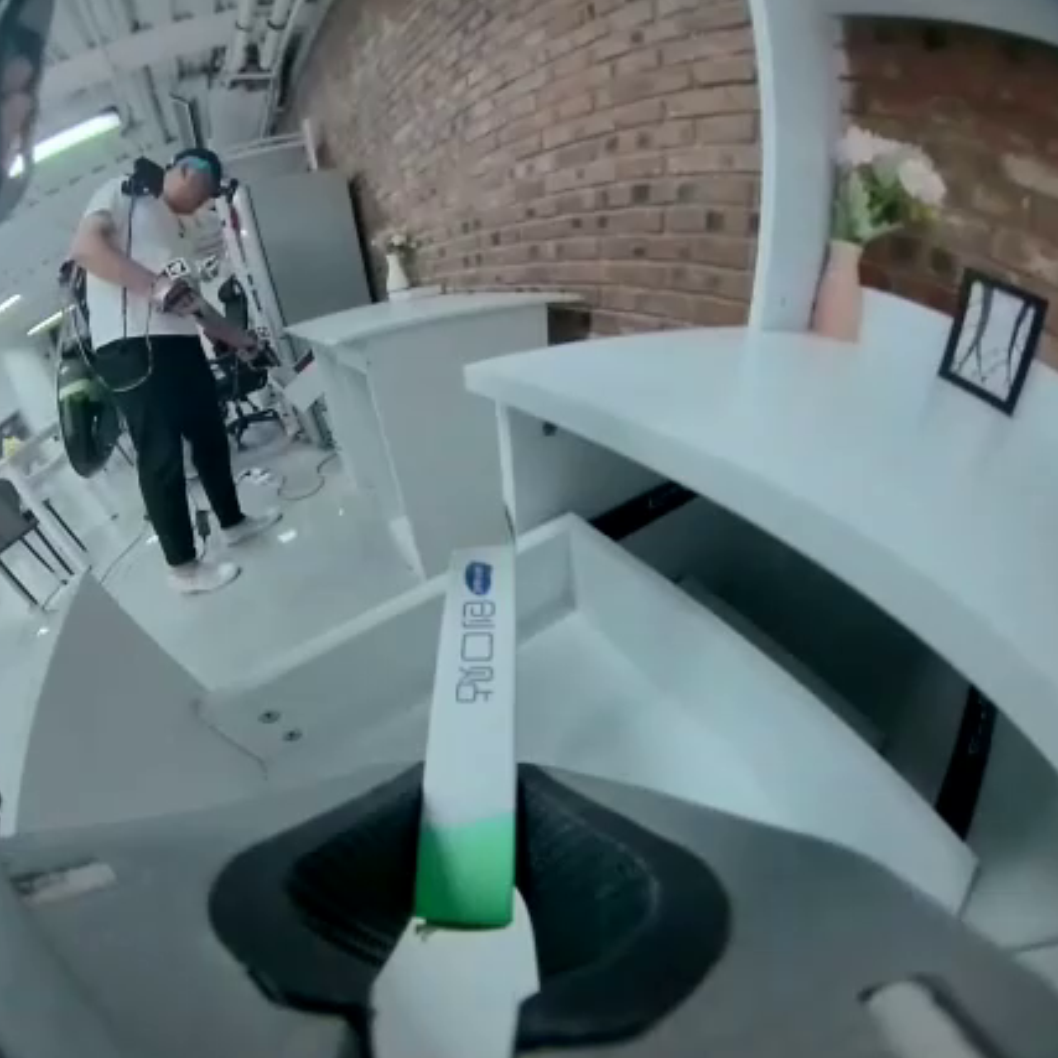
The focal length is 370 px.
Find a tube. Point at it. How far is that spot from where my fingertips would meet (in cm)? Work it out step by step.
Where the fingertips would meet: at (454, 755), depth: about 10.7 cm
Tube: at (472, 672), depth: about 10.9 cm
Ahead = object depth - fingertip depth = 10.9 - 10.7 = 0.2 cm
Right of the fingertips: about 0.5 cm
Down from the fingertips: about -2.5 cm
Distance = sqrt(ahead^2 + right^2 + down^2) = sqrt(0.2^2 + 0.5^2 + (-2.5)^2) = 2.6 cm
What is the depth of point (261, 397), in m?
2.64
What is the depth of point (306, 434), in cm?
222.2
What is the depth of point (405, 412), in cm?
76.9
